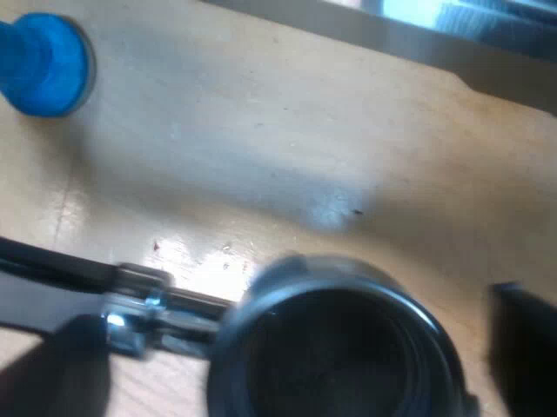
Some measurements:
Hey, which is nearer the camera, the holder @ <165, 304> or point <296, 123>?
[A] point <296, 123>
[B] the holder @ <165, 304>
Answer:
B
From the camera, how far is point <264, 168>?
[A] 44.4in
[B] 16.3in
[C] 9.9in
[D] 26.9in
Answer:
C
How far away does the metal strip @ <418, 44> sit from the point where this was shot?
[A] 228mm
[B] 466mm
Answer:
A
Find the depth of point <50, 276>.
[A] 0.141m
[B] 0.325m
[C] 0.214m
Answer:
A
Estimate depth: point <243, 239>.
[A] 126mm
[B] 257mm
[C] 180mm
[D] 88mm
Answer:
B
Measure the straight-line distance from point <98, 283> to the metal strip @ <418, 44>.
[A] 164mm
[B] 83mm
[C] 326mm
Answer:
A
